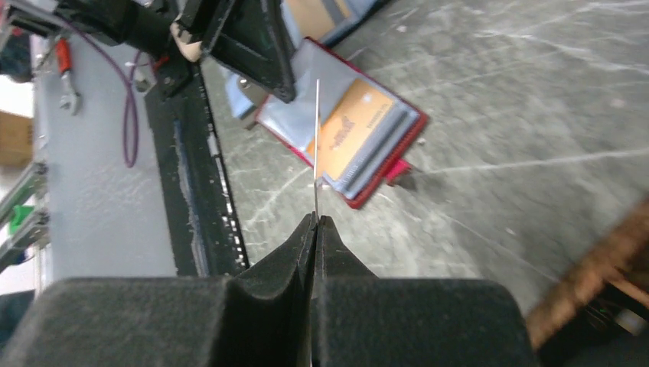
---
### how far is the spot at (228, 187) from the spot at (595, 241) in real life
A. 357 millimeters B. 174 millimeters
A.

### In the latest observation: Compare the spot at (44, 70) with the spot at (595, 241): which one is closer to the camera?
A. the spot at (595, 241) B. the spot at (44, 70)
A.

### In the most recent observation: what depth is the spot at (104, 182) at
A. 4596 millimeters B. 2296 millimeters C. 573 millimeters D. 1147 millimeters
C.

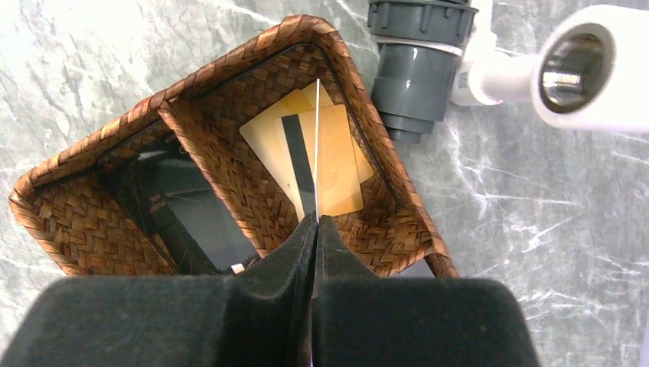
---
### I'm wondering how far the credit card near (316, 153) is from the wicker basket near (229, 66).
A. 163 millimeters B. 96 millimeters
B.

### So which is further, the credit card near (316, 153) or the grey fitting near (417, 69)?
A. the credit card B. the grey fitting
A.

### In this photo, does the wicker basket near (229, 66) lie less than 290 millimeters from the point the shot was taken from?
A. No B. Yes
B.

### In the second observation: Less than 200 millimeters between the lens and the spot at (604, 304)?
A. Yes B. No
B.

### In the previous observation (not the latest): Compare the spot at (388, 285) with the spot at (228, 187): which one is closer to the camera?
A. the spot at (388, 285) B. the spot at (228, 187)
A.

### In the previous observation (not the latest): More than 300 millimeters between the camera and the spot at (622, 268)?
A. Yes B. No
B.

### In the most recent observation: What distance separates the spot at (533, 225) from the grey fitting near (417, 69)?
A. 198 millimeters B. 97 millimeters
A.

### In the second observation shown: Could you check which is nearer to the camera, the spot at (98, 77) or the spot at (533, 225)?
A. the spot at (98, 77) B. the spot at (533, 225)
A.

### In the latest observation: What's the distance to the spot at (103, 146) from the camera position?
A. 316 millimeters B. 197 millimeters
B.

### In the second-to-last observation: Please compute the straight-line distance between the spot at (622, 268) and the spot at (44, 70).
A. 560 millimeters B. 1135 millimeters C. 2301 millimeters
B.

